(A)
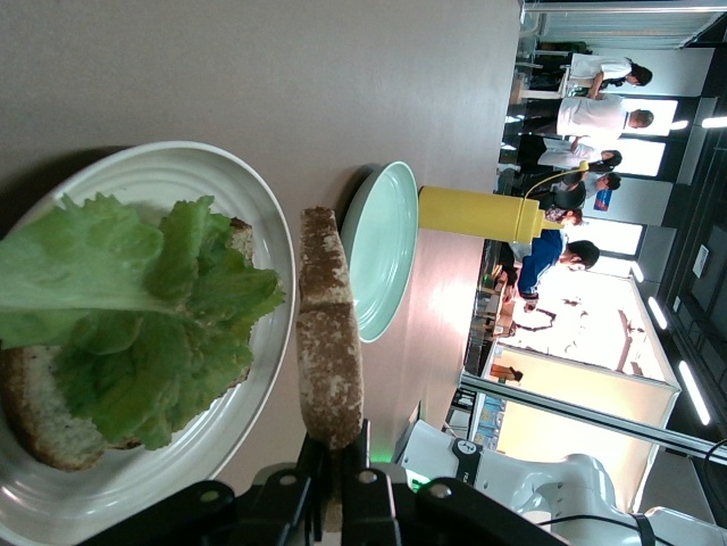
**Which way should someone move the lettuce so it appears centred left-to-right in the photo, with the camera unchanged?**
Right.

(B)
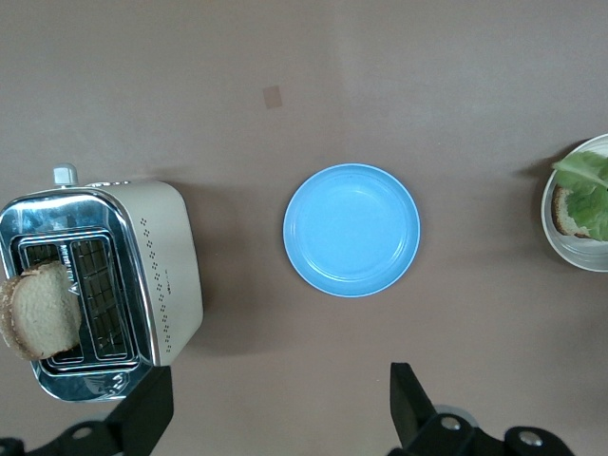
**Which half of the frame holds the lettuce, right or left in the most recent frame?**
Right.

